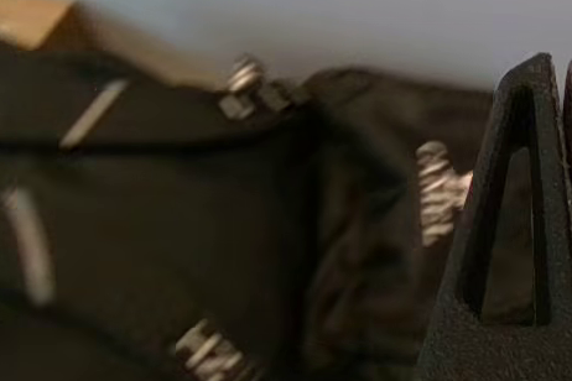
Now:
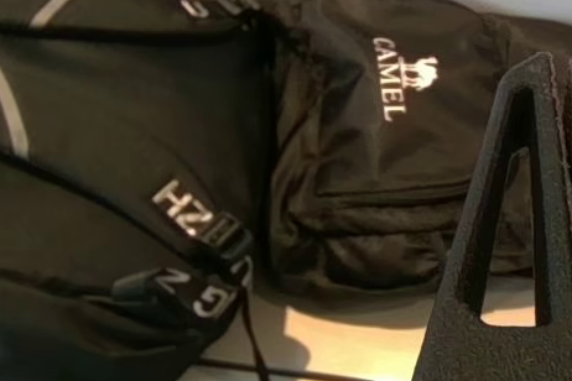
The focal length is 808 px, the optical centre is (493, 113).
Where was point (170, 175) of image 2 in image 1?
[197, 313]
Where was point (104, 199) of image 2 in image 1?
[125, 351]
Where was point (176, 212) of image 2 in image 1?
[200, 359]
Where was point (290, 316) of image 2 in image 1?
out of view
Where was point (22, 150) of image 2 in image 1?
[46, 297]
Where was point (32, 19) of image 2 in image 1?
[65, 135]
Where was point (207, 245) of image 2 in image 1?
out of view
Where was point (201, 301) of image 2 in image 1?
out of view
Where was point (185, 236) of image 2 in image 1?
out of view
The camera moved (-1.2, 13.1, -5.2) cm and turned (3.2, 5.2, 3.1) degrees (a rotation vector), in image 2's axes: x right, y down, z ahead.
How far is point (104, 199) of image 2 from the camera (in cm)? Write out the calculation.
In image 1: (125, 351)
Lens distortion: small
Without the rotation = (125, 351) rotated by (-3.2, -5.2, -3.1) degrees = (40, 437)
Parallax in y = 437 - 199 = 238 px
Pixels from centre = 437 - 113 = 324 px
Depth = (focal length * move down - pixels from centre * move ahead) / parallax = (808 * 13.1 - 324 * (-5.2)) / 238 = (10584.8 - (-1684.8)) / 238 = 12269.6 / 238 = 51.6 cm
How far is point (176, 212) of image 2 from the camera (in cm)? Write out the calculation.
In image 1: (200, 359)
Lens distortion: small
Without the rotation = (200, 359) rotated by (-3.2, -5.2, -3.1) degrees = (123, 438)
Parallax in y = 438 - 212 = 226 px
Pixels from centre = 438 - 113 = 325 px
Depth = (focal length * move down - pixels from centre * move ahead) / parallax = (808 * 13.1 - 325 * (-5.2)) / 226 = (10584.8 - (-1690)) / 226 = 12274.8 / 226 = 54.3 cm
